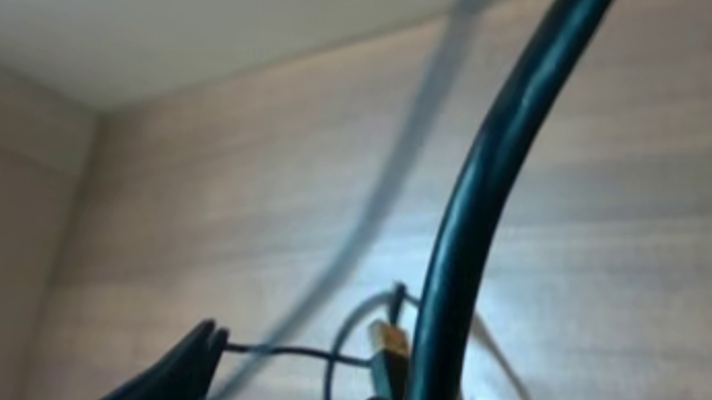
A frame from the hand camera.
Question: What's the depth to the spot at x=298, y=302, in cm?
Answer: The camera is 68.0 cm from the spot at x=298, y=302.

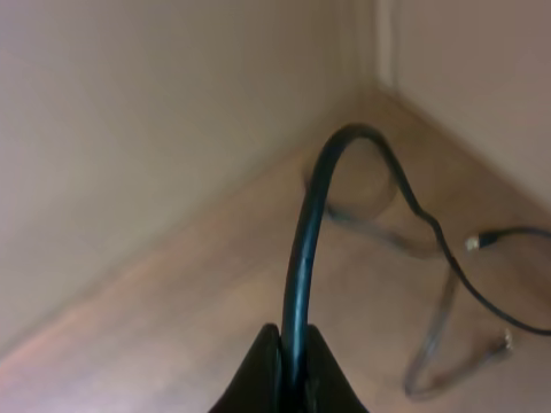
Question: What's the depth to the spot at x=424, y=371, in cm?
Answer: The camera is 37.9 cm from the spot at x=424, y=371.

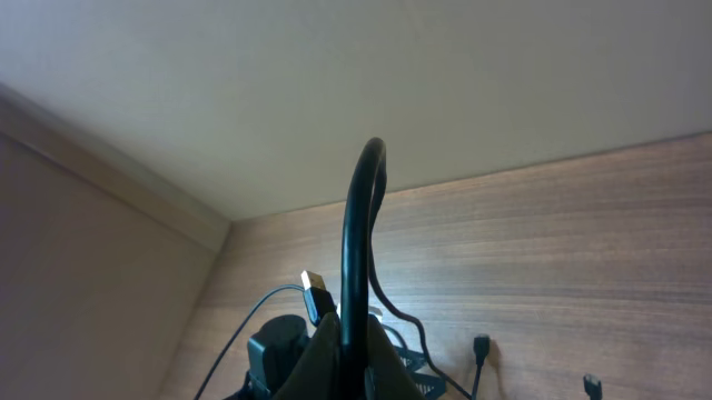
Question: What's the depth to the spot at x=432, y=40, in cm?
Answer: The camera is 46.5 cm from the spot at x=432, y=40.

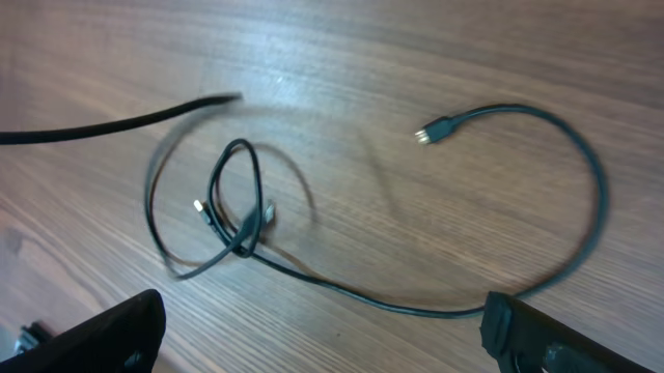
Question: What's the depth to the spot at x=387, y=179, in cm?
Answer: The camera is 28.9 cm from the spot at x=387, y=179.

